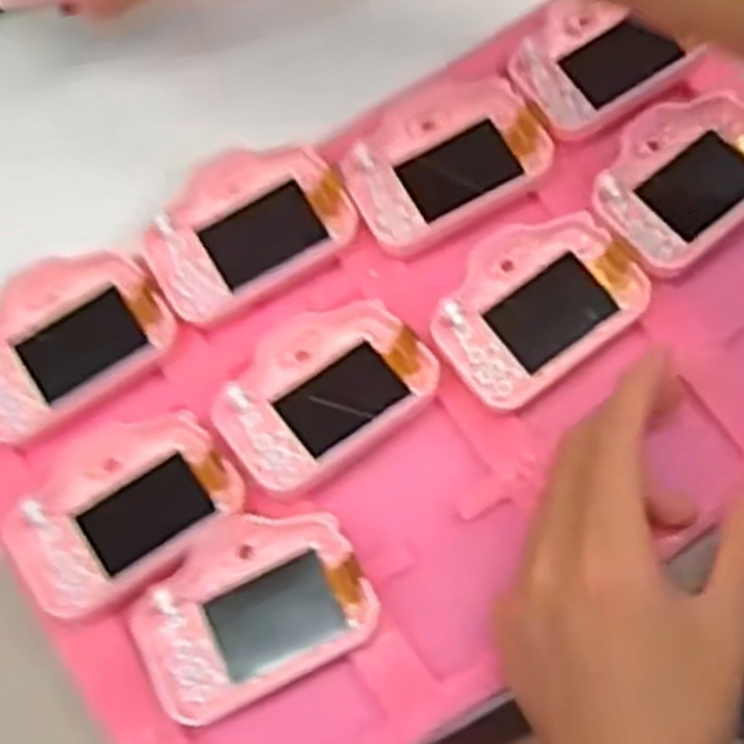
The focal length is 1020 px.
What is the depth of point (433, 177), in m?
0.428
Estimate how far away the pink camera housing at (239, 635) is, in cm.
38.1
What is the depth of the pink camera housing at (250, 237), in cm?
42.4
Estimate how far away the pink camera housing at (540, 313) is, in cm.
41.4
